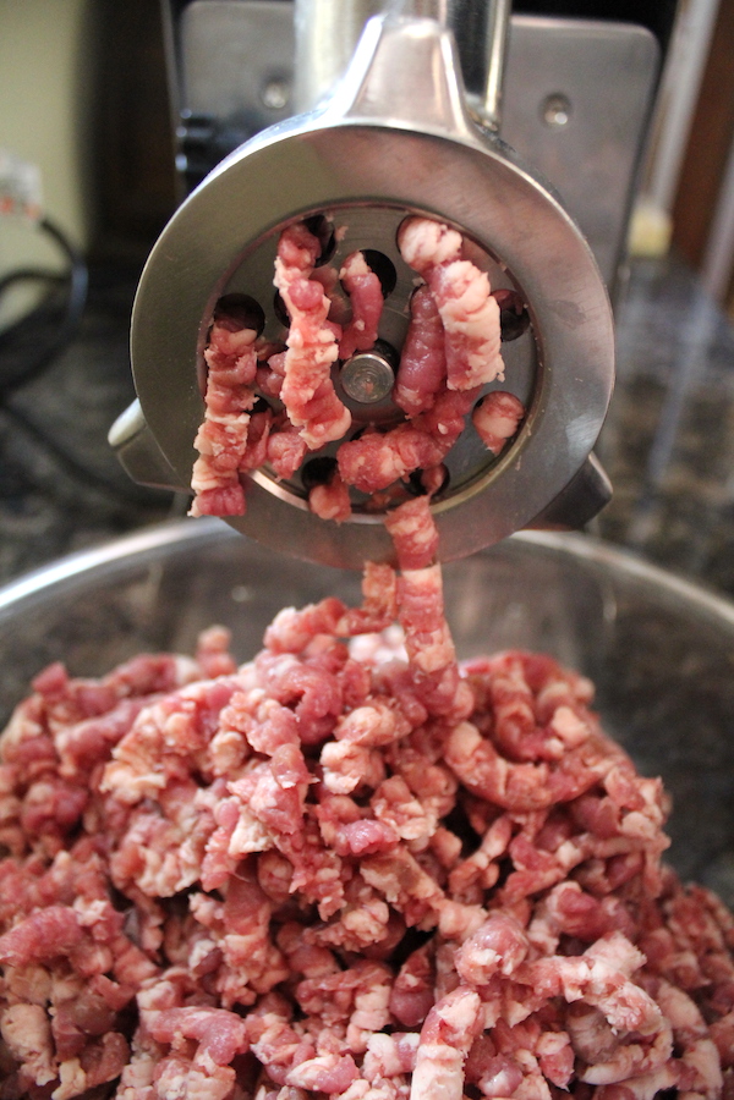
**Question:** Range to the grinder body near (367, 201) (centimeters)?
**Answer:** around 20.5 cm

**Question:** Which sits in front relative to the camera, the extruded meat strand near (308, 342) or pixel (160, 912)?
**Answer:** the extruded meat strand near (308, 342)

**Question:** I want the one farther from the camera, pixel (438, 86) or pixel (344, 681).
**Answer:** pixel (344, 681)

